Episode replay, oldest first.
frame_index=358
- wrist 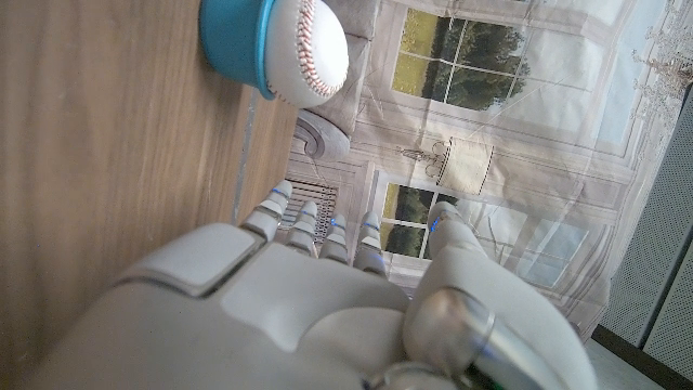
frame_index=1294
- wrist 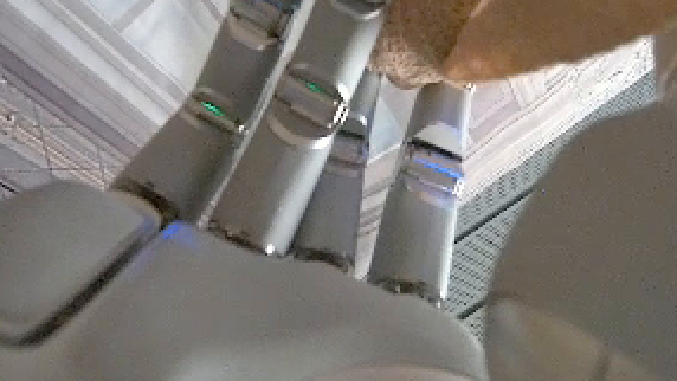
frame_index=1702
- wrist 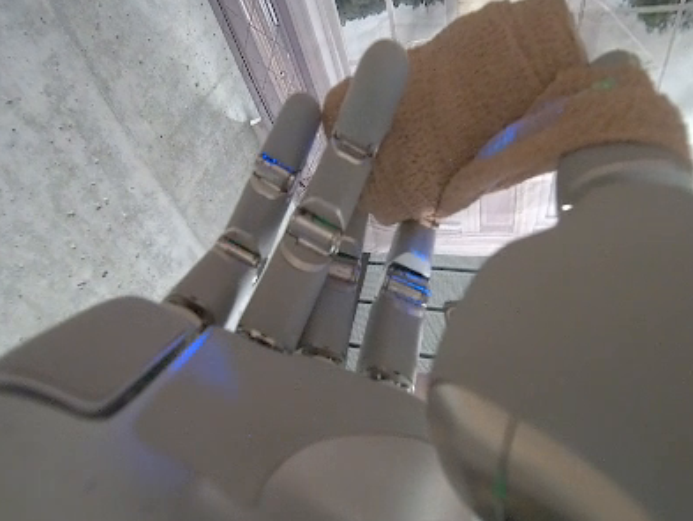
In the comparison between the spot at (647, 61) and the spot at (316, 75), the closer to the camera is the spot at (647, 61).
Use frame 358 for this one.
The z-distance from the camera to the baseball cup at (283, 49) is 16 cm.
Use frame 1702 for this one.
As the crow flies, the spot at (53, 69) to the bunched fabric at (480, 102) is 60 cm.
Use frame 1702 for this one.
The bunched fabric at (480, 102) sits 11 cm from the camera.
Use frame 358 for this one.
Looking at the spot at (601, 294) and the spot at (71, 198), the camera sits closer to the spot at (71, 198).
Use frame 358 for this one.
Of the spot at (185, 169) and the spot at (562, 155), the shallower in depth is the spot at (185, 169).
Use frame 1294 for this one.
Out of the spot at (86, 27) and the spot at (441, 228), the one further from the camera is the spot at (86, 27).
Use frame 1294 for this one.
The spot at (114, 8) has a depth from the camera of 47 cm.
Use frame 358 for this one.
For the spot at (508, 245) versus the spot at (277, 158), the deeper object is the spot at (508, 245).
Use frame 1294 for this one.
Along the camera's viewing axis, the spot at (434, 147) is 13 cm out.
